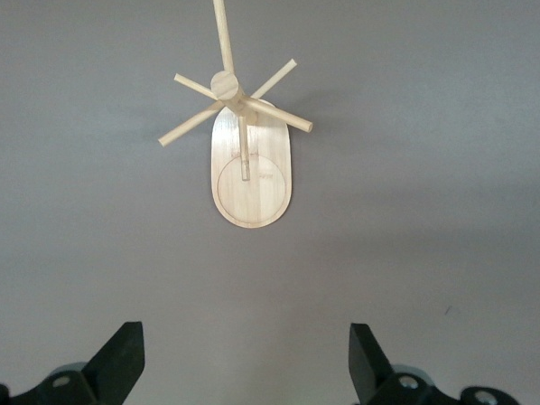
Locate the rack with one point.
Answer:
[247,154]

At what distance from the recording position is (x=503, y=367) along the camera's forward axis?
0.647 m

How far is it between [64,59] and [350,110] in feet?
1.606

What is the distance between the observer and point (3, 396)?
96 mm

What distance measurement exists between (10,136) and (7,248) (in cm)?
20.3

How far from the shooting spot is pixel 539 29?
569 millimetres

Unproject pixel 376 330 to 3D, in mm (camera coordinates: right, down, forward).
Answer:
(197, 238, 643)

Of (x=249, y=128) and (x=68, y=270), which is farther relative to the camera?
(x=68, y=270)

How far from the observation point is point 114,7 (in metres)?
0.577

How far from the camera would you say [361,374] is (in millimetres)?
130

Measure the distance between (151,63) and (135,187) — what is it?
0.211 metres

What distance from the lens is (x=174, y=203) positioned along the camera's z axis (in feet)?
2.030

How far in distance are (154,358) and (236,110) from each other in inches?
20.46

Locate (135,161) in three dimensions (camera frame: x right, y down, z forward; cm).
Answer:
(-23.6, -7.2, 61.0)

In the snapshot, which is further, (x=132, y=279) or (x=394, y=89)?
(x=132, y=279)

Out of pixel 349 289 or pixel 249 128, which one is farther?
pixel 349 289

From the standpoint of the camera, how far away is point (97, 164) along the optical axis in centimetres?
61.2

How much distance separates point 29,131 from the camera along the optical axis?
606mm
